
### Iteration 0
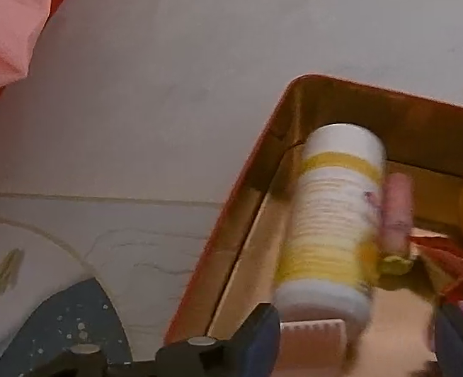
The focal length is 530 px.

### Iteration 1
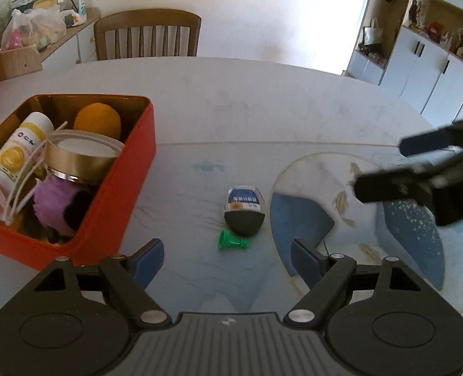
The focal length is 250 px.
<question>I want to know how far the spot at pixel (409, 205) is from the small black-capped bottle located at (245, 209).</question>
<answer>23.5 cm</answer>
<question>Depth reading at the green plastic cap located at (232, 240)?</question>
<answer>21.0 cm</answer>
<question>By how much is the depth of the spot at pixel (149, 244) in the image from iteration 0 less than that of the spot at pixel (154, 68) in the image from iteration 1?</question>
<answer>14.1 cm</answer>
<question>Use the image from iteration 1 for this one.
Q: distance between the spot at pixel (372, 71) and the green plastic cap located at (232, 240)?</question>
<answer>292.5 cm</answer>
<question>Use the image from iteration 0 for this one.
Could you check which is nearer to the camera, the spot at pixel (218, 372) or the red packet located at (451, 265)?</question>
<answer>the spot at pixel (218, 372)</answer>
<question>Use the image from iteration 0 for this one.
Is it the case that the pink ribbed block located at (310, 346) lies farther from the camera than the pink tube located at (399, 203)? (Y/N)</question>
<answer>N</answer>
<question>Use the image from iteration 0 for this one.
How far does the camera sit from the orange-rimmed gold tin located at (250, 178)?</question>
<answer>25.1 cm</answer>
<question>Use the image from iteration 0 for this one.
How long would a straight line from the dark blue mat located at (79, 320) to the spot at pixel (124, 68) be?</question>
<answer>21.1 cm</answer>
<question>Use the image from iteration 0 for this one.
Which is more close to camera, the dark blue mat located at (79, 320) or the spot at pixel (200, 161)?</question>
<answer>the dark blue mat located at (79, 320)</answer>
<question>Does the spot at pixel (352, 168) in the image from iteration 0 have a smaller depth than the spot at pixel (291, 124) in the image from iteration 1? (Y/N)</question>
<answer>Y</answer>
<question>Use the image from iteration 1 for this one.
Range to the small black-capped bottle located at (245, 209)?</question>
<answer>22.1 cm</answer>
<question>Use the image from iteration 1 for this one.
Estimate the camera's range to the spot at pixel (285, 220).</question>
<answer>23.8 cm</answer>
